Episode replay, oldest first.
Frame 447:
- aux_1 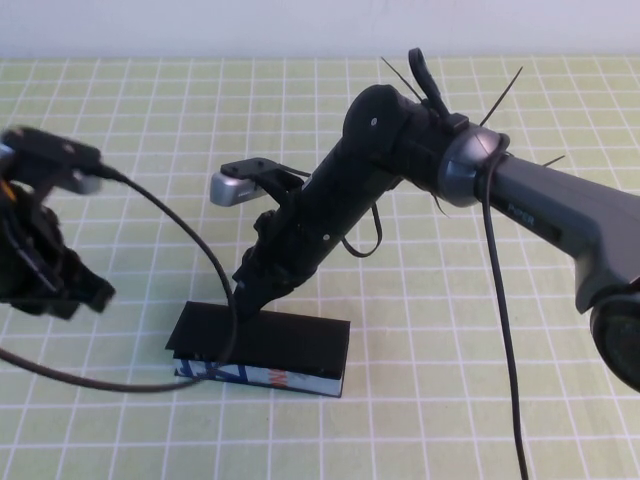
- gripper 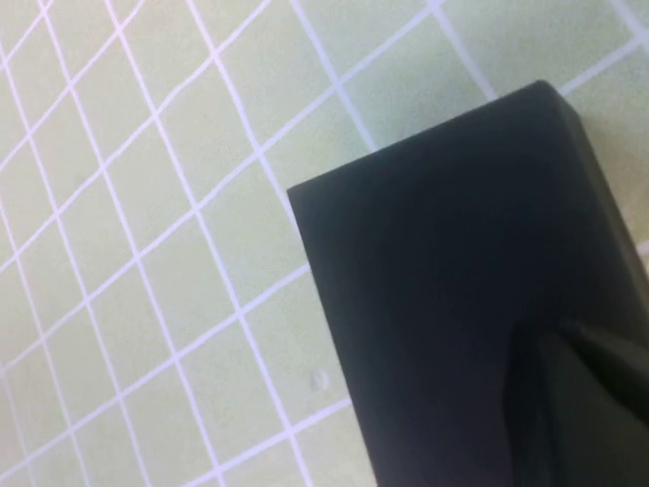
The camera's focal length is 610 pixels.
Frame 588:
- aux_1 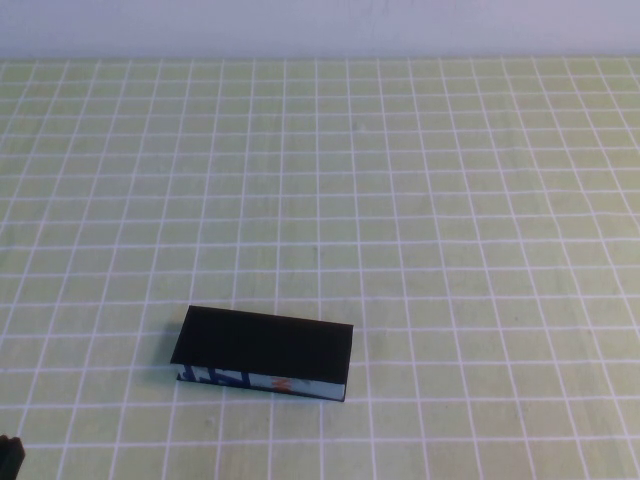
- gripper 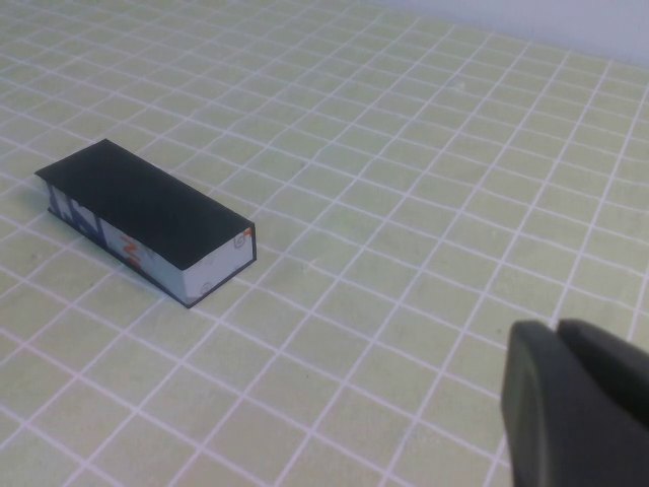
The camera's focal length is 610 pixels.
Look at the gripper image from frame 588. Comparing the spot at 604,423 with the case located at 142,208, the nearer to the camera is the spot at 604,423.
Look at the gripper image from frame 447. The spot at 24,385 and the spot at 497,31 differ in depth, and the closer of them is the spot at 497,31.
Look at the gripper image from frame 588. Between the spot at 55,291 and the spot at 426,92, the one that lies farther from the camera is the spot at 426,92.
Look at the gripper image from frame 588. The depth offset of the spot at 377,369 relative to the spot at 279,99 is -29 centimeters.
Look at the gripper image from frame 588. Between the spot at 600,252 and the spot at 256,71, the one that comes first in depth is the spot at 600,252.
